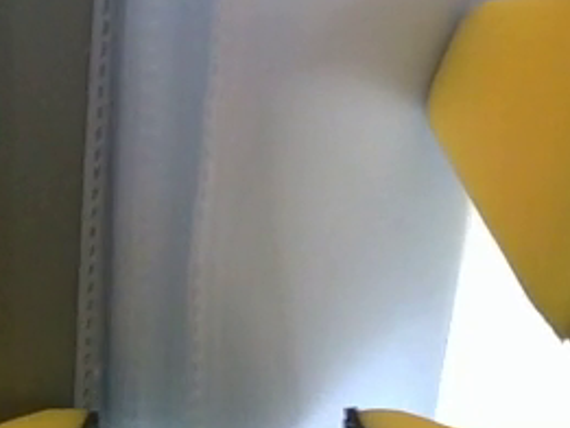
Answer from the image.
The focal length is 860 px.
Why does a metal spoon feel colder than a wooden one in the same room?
Metal conducts heat away from your hand faster than wood does.

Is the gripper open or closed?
The gripper is open.

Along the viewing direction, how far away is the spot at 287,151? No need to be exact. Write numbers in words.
one hundred one millimetres

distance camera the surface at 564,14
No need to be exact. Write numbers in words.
eighty-eight millimetres

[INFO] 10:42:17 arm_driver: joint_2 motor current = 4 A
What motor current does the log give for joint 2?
4 A

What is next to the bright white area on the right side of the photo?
A yellow object with a pointed corner

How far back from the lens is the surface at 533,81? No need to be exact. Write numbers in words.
eighty-nine millimetres

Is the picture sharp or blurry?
The picture is rather blurry.

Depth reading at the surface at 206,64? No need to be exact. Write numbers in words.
ninety-two millimetres

